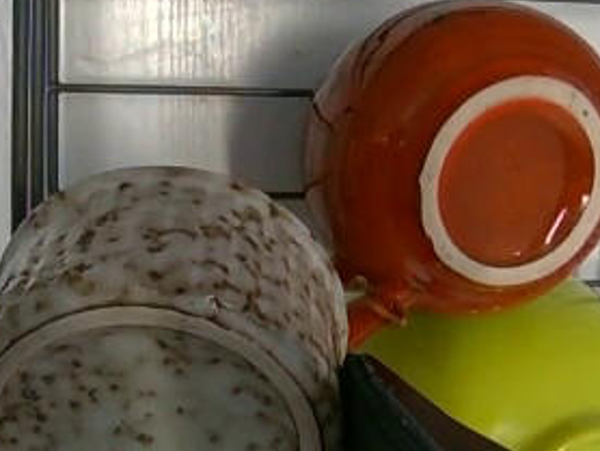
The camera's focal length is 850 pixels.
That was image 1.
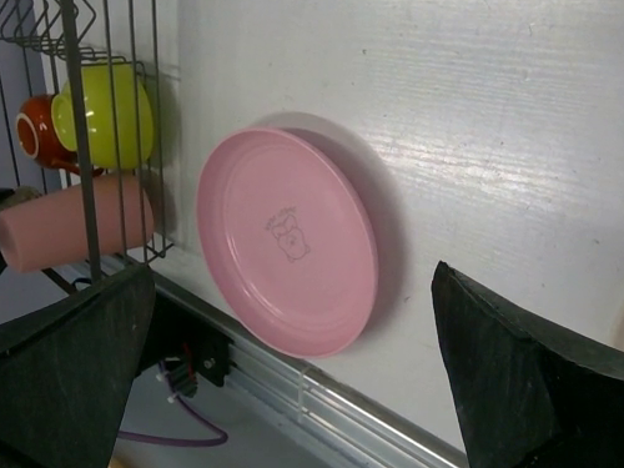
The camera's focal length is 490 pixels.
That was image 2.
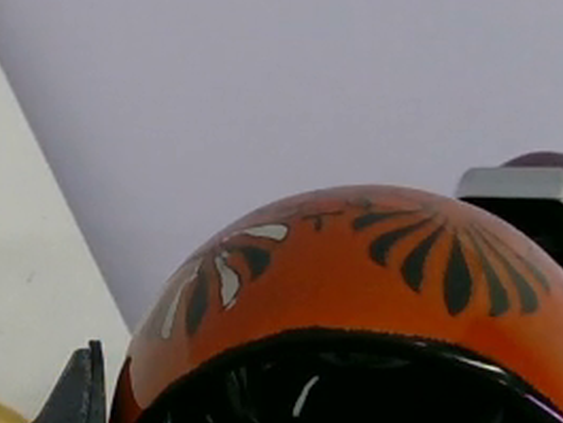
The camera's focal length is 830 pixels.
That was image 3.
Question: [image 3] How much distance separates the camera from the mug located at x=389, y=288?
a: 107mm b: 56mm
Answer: a

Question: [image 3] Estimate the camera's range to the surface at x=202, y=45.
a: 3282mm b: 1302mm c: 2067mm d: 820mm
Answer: d

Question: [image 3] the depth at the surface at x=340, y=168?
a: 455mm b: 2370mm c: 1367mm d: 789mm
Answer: d

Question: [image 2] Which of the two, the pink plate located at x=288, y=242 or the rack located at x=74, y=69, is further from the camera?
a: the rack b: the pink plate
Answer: b

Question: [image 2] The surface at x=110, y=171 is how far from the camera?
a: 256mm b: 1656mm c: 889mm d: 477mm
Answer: d

